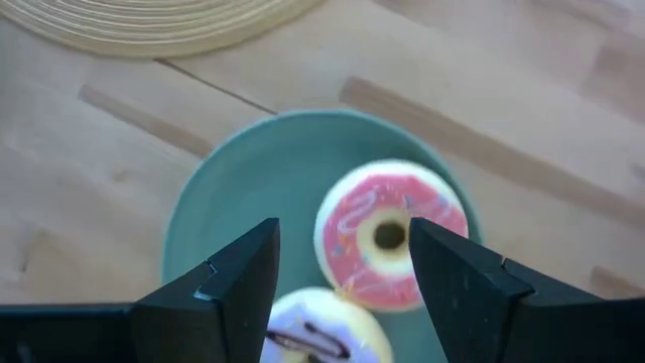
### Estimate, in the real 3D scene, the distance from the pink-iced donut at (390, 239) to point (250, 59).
The estimated distance from point (250, 59) to the pink-iced donut at (390, 239) is 13.9 cm.

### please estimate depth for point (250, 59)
Along the camera's viewing axis, point (250, 59) is 20.5 cm out.

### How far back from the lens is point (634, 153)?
The picture puts point (634, 153) at a depth of 19.1 cm.

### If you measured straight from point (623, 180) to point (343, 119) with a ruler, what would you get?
The direct distance between point (623, 180) and point (343, 119) works out to 17.0 cm.

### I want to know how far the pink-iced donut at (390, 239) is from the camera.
The pink-iced donut at (390, 239) is at a depth of 18.7 cm.

